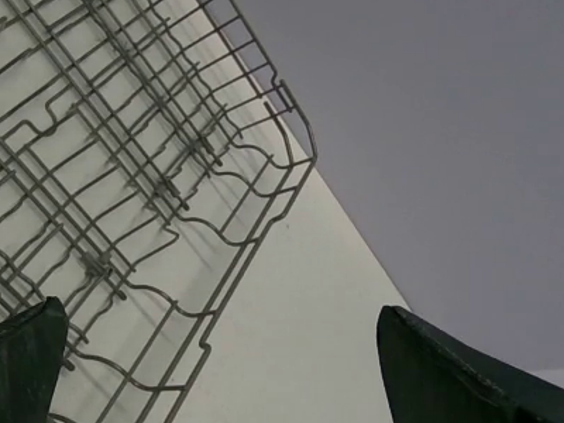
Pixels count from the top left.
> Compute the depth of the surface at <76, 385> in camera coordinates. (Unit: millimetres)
~447 mm
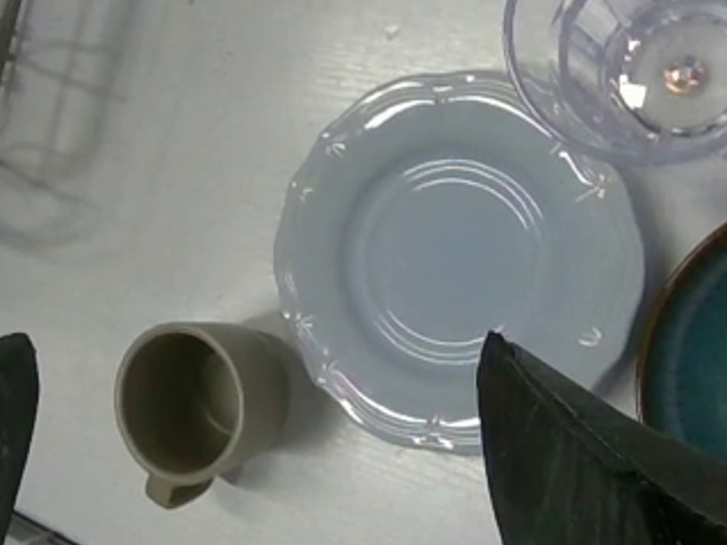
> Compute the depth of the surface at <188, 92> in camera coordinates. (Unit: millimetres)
~430 mm
